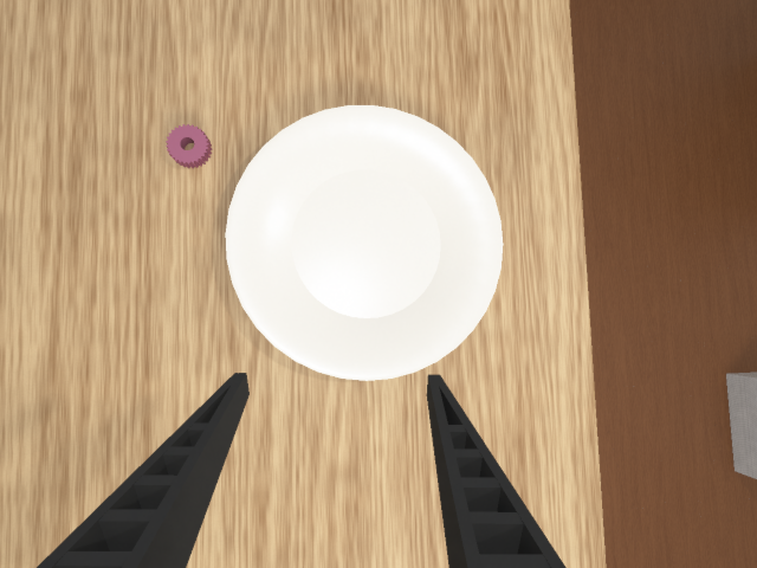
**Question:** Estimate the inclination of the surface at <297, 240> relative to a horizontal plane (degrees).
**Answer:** 1

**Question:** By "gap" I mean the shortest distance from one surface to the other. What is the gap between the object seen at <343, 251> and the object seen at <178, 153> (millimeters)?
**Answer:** 28

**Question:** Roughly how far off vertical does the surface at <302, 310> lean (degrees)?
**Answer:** 67

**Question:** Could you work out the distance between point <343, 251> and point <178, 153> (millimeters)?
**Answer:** 114

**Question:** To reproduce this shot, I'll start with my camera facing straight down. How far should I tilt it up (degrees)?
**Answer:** 8

